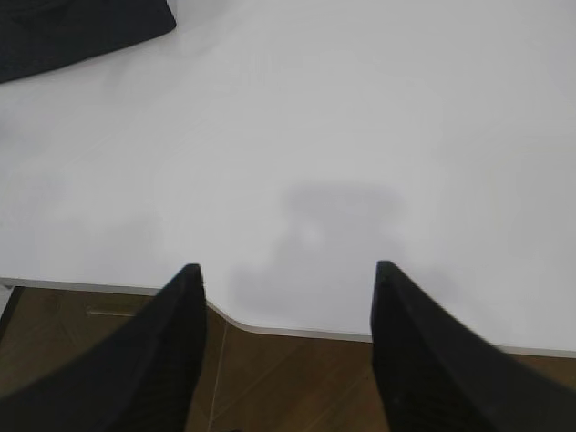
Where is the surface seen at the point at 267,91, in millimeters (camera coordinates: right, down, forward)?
(-22, -134, 477)

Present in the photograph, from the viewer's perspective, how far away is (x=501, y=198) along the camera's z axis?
15.79 inches

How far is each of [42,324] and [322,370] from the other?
72.4cm

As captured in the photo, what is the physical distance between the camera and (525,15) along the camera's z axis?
542 millimetres

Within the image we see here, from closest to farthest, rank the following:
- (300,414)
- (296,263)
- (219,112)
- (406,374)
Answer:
(406,374)
(296,263)
(219,112)
(300,414)

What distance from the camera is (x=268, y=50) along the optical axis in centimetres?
51.3

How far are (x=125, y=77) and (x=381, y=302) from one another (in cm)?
46.6

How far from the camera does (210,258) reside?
37.3 centimetres

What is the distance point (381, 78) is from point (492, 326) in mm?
279

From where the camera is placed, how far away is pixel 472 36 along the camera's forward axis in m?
0.52

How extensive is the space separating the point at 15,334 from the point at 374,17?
1145 millimetres

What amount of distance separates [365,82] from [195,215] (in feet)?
0.78

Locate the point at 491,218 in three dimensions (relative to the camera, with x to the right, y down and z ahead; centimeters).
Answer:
(17.7, 0.2, 39.0)

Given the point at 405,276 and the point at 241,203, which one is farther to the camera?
the point at 241,203

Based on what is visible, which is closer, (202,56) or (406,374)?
(406,374)

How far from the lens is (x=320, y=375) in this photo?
105.0cm

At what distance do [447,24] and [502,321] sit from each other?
0.37 m

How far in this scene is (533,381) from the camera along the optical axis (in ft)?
0.23

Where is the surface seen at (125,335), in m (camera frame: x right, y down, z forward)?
(-0.030, 0.022, 0.084)

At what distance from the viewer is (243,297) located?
1.166ft

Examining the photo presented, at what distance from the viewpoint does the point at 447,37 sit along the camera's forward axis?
20.50 inches

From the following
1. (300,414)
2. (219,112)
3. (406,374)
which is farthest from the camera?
(300,414)

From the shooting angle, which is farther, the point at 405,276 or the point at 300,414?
the point at 300,414
